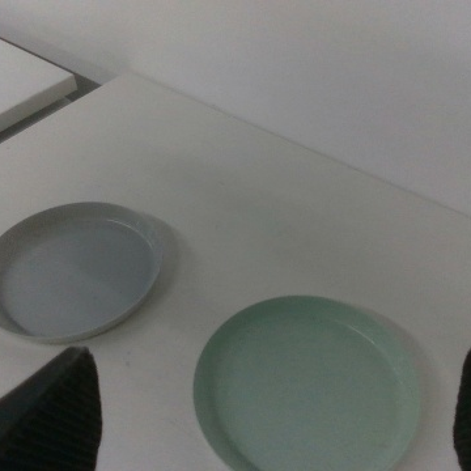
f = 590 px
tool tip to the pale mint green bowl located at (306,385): 0.41 metres
